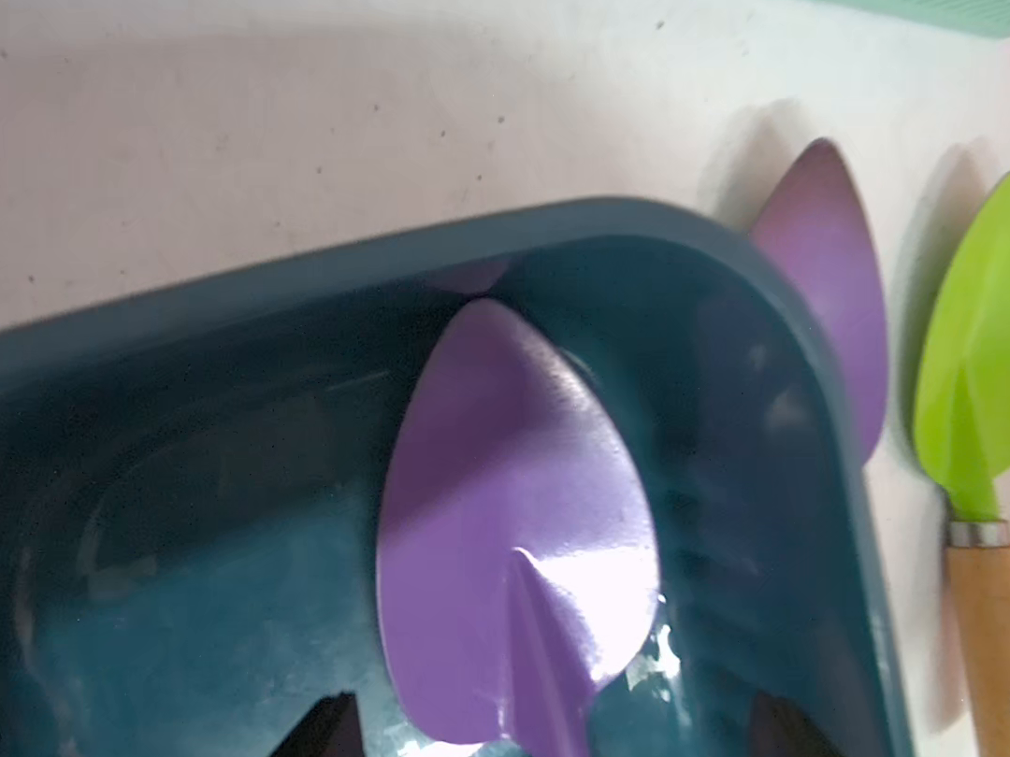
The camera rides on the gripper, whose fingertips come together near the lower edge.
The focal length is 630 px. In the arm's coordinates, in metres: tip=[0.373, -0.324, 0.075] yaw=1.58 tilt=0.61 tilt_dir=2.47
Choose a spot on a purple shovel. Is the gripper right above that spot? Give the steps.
Purple shovel: at (519, 555)
Spot straight below the gripper: (449, 605)
Gap right in the image ~ 0.017 m
Gap up in the image ~ 0.010 m
Image right, in the arm's axes = (cos(yaw), sin(yaw)) = (cos(1.58), sin(1.58)) = (-0.009, 1.000)
Image up, in the arm's axes = (-sin(yaw), cos(yaw)) = (-1.000, -0.009)
Move = gap right * image right + gap up * image up = 0.017 * (-0.009, 1.000) + 0.010 * (-1.000, -0.009) = (-0.010, 0.017) m
New position = tip + move = (0.373, -0.324) + (-0.010, 0.017) = (0.363, -0.307) m
Length of the move = sqrt((-0.010)**2 + 0.017**2) = 0.01972 m
Lined up (within 0.02 m)? 0.01972 < 0.02, so yes
